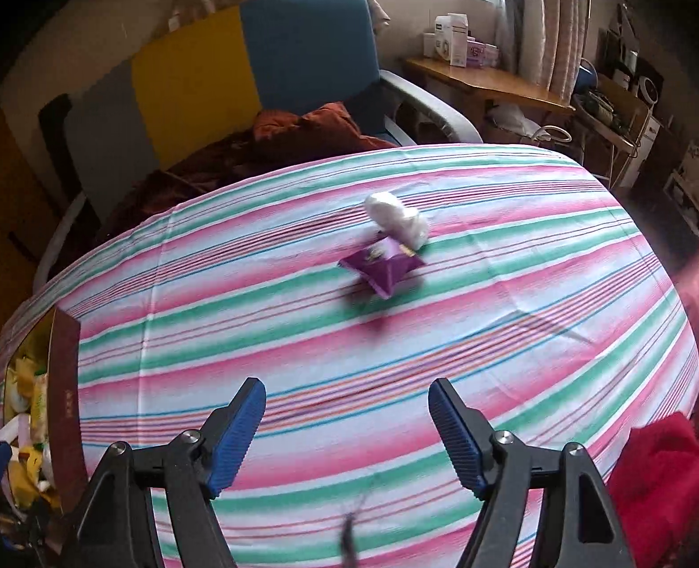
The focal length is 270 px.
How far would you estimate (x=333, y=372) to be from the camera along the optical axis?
0.202 metres

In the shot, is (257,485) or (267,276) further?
(267,276)

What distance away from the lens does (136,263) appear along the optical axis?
11.53 inches

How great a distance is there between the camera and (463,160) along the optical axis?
35.2cm

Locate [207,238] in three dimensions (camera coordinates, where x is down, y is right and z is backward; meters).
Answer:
(-0.058, -0.171, -0.298)

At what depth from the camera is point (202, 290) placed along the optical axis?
255 millimetres

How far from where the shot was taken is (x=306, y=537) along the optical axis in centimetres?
12.7

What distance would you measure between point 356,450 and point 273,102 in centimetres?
85.7

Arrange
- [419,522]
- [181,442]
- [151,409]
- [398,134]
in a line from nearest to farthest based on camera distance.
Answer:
[181,442], [419,522], [151,409], [398,134]

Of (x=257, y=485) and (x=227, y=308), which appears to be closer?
(x=257, y=485)

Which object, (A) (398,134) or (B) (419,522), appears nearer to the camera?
(B) (419,522)

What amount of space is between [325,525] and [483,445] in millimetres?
148

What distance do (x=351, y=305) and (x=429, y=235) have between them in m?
0.112

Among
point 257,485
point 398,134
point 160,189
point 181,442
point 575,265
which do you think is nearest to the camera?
point 181,442

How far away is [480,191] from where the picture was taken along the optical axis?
310 mm

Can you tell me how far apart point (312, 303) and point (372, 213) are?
3.99 inches

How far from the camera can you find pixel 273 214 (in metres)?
0.308

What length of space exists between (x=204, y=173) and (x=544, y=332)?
0.743m

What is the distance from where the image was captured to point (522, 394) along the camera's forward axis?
0.573 ft

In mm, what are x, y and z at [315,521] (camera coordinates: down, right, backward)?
(163, -23, -136)

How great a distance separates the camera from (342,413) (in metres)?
0.183

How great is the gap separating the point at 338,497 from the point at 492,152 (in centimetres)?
48.9

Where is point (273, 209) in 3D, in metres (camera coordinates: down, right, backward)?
(-0.090, -0.091, -0.313)
